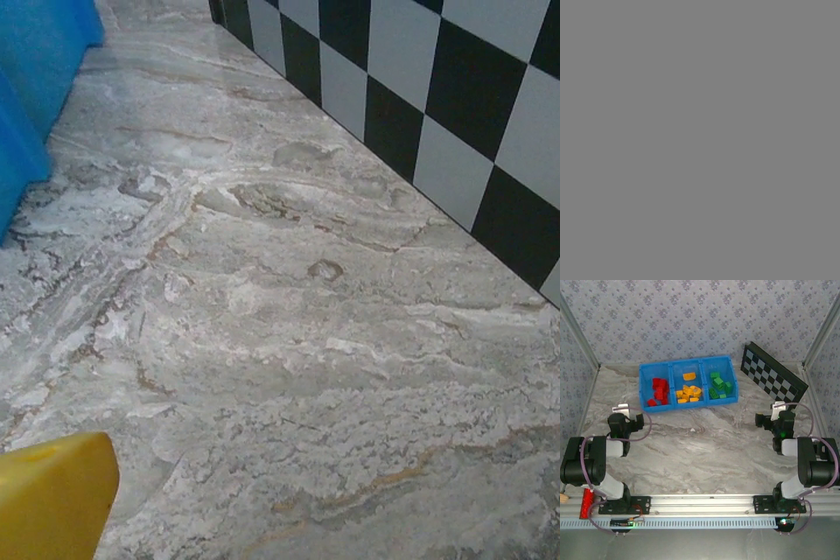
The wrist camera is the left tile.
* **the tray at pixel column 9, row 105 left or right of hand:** left
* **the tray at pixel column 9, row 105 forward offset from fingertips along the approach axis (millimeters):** 134
